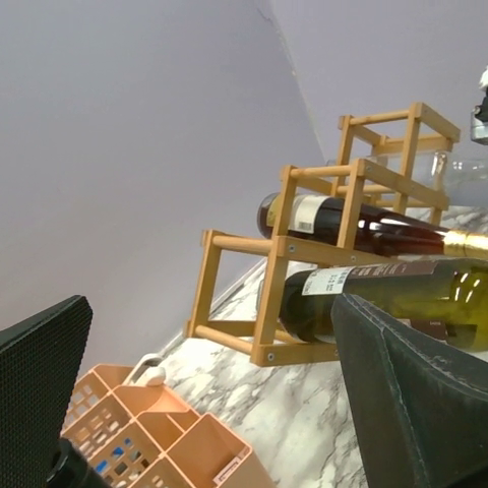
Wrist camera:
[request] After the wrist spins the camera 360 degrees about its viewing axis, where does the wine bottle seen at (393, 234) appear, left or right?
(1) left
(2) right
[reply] 2
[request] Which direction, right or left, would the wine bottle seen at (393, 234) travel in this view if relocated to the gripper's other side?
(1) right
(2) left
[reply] 2
